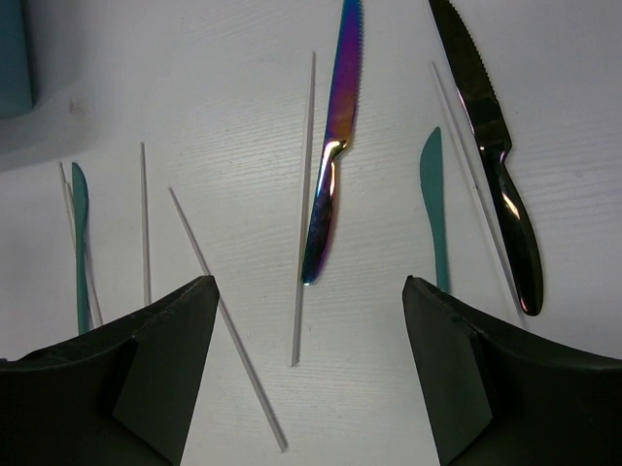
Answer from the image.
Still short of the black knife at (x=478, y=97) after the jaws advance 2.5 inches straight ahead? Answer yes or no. yes
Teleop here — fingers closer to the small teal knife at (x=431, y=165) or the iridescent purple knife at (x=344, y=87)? the small teal knife
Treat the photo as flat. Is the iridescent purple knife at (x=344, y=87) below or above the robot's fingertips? above
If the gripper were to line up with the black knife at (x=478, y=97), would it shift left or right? right
